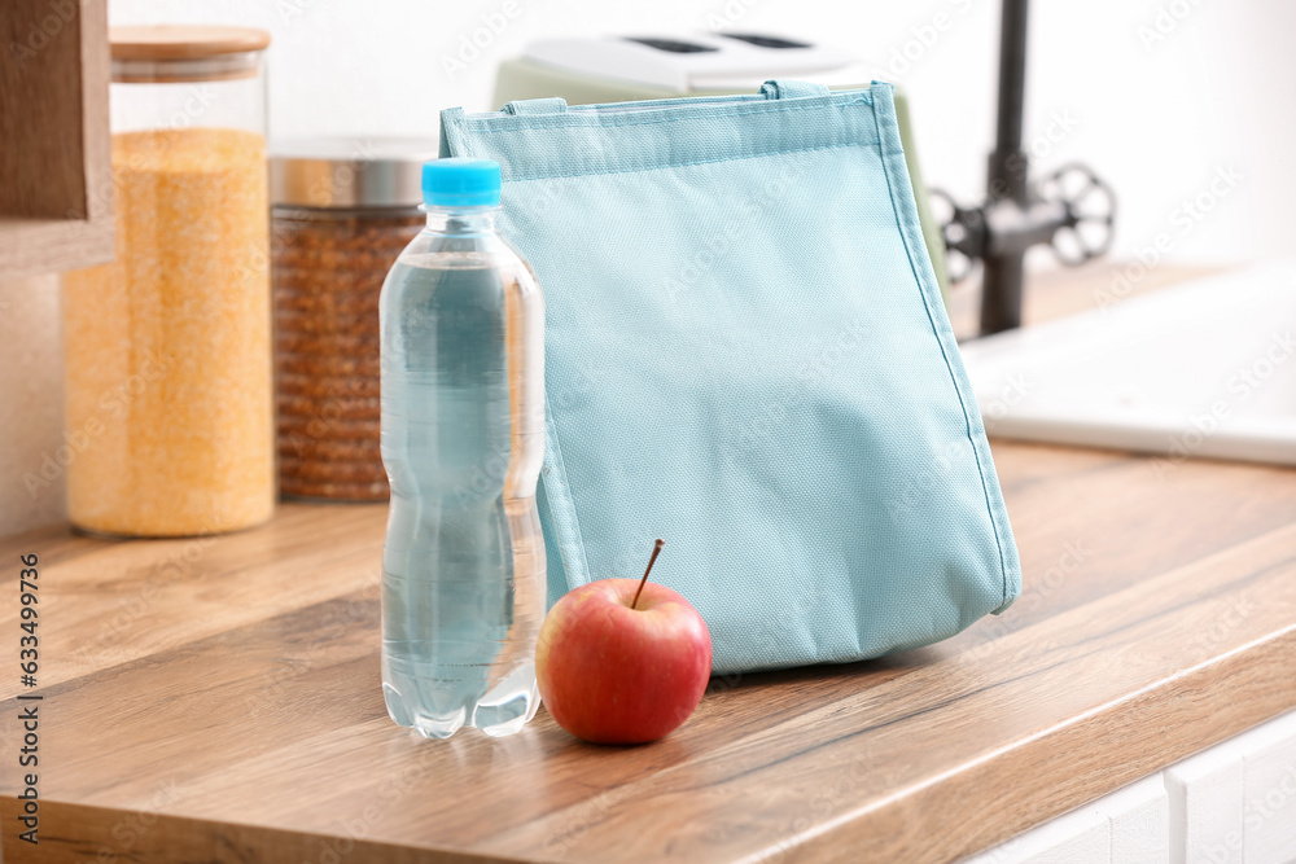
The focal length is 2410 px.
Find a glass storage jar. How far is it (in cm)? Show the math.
Location: (176, 295)
Opposite edges: (161, 533), (196, 27)
Size in the image = √((196 − 161)² + (533 − 27)²) = 507 px
True size ≈ 26.3 cm
Depth = focal length × true size / size in the image = 2410 × 26.3 / 507 = 125.0 cm
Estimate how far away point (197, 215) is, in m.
1.234
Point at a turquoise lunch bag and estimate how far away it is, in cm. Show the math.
Location: (752, 367)
Opposite edges: (612, 108), (897, 647)
Size in the image = √((897 − 612)² + (647 − 108)²) = 610 px
True size ≈ 26.3 cm
Depth = focal length × true size / size in the image = 2410 × 26.3 / 610 = 103.9 cm
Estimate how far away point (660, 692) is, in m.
0.962
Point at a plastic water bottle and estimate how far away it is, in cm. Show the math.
Location: (462, 466)
Opposite edges: (450, 735), (462, 159)
Size in the image = √((462 − 450)² + (735 − 159)²) = 576 px
True size ≈ 23.5 cm
Depth = focal length × true size / size in the image = 2410 × 23.5 / 576 = 98.3 cm
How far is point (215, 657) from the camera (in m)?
1.088
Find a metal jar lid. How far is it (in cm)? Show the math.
Location: (349, 172)
Opposite edges: (270, 175), (436, 157)
Size in the image = √((436 − 270)² + (175 − 157)²) = 167 px
True size ≈ 9.1 cm
Depth = focal length × true size / size in the image = 2410 × 9.1 / 167 = 131.3 cm
